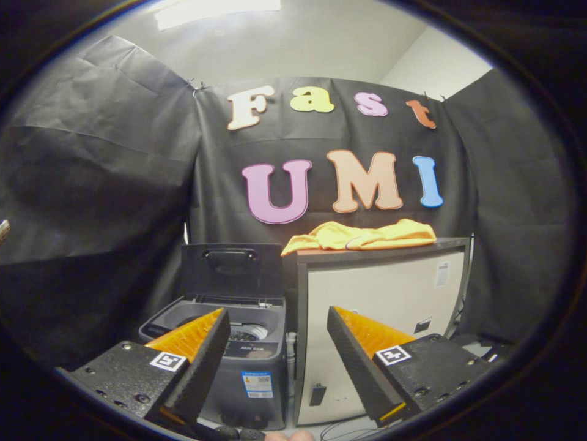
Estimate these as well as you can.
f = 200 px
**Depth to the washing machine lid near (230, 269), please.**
Roughly 23.2 inches from the viewpoint.

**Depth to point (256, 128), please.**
Roughly 33.2 inches from the viewpoint.

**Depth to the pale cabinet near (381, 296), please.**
Roughly 11.4 inches from the viewpoint.

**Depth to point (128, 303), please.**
Roughly 16.9 inches from the viewpoint.

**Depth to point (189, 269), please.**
Roughly 23.0 inches from the viewpoint.

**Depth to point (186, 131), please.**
Roughly 29.4 inches from the viewpoint.

